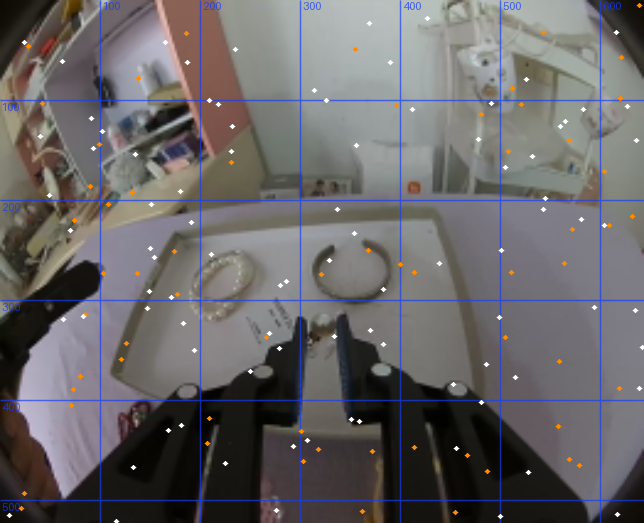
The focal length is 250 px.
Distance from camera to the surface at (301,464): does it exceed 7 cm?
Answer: yes
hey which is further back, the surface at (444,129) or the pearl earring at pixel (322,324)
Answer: the surface at (444,129)
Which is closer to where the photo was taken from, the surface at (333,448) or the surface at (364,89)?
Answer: the surface at (333,448)
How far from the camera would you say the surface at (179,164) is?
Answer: 49.2 cm
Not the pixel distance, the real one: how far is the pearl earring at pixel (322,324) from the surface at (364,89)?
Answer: 67.4 cm
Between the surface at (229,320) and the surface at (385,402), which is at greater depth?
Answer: the surface at (229,320)
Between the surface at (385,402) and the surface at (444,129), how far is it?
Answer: 77.3 cm
